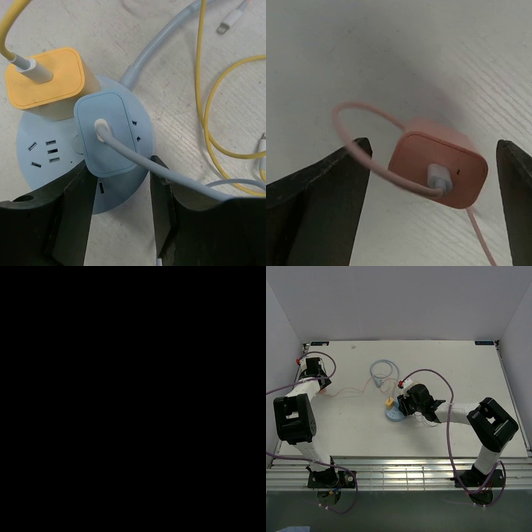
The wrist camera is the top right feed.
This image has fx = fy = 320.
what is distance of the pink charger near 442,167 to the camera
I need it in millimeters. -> 131
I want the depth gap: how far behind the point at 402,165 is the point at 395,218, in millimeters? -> 84
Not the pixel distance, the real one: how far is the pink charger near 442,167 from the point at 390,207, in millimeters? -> 95
